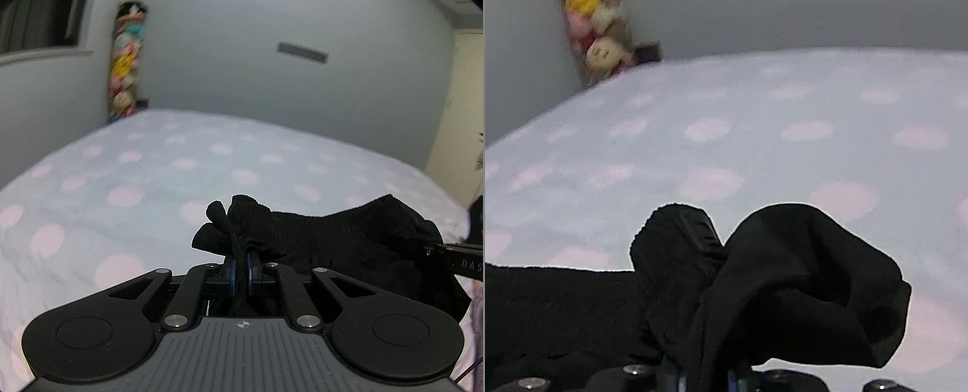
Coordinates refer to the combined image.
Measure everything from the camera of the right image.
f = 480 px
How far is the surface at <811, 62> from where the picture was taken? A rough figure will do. 95 cm
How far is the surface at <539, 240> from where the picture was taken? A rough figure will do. 48 cm
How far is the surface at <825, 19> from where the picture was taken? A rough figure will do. 168 cm
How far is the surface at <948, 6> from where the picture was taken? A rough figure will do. 147 cm
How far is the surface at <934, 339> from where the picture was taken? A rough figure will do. 27 cm
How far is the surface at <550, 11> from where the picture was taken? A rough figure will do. 187 cm
